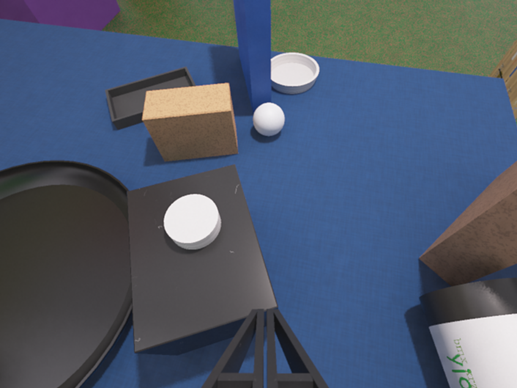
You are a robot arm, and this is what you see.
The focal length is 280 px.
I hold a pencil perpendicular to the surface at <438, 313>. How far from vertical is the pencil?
77°
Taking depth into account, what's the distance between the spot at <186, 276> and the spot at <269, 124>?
5.6 inches
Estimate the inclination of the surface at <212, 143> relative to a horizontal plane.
90°
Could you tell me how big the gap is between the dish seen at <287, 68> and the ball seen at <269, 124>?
1.4 inches
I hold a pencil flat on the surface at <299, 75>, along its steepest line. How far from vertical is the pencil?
90°
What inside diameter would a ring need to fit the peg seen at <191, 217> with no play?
1.0 inches
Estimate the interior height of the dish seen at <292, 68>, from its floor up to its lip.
0.3 inches
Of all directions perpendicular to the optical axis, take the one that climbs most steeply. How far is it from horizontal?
31°
